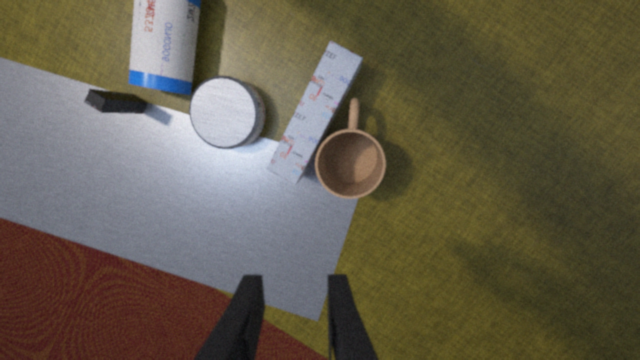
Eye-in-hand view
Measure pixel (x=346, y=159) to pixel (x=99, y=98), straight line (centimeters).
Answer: 28.1
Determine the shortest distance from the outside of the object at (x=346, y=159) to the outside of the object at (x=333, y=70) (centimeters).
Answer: 0.5
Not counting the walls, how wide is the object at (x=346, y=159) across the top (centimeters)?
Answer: 6.7
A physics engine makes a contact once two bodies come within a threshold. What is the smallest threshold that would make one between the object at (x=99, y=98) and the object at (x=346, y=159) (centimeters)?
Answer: 23.2
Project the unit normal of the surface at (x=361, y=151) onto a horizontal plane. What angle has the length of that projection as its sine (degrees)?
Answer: 0
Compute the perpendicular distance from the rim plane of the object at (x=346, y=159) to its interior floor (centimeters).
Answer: 7.0
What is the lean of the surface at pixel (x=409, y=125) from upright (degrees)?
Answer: 90
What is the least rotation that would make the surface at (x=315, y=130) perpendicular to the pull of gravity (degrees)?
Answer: 0
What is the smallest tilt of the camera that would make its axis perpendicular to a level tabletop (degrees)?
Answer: 12
